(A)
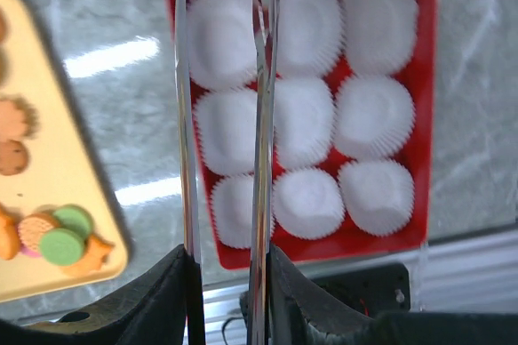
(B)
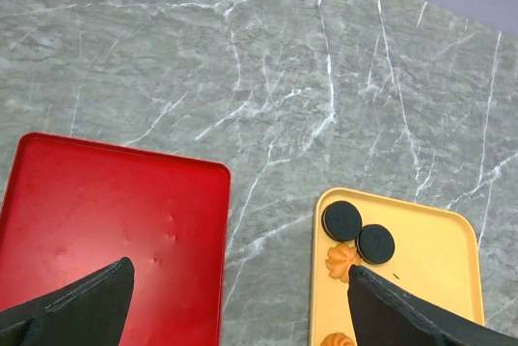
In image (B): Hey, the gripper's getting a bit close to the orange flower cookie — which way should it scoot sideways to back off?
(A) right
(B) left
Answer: (B)
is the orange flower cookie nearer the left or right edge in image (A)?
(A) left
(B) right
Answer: (A)
